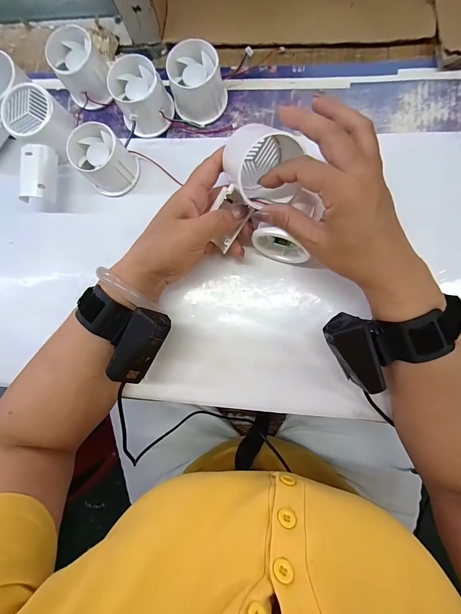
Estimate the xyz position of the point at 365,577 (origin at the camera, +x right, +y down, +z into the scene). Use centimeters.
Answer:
(8.1, 16.3, 18.0)

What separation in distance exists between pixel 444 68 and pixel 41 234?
1.559ft

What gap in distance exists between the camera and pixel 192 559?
18.9 centimetres

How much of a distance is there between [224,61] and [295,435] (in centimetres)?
51.0

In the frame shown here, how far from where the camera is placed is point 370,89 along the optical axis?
31.7cm

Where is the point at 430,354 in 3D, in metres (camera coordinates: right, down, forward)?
(0.150, 0.036, 0.225)

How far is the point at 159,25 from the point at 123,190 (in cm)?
18.3

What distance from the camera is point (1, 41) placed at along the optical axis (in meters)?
0.37

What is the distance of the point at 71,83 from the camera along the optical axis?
1.062 ft

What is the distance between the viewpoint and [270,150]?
0.27 m

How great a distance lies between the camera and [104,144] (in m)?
0.31

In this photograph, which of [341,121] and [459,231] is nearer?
[341,121]

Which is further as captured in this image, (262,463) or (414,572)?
(262,463)

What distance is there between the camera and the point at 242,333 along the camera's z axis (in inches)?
12.49

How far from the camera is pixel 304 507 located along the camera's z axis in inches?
8.67

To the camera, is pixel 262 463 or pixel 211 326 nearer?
pixel 211 326

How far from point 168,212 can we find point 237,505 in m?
0.24

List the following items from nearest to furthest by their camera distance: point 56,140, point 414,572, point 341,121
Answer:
point 414,572, point 341,121, point 56,140

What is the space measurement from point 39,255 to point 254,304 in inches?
10.38

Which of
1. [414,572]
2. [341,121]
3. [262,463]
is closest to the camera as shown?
[414,572]

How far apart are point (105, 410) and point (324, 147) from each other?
312 millimetres

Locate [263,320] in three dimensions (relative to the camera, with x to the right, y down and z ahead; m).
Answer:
(0.034, 0.014, 0.316)

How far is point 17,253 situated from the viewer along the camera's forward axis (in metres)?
0.36
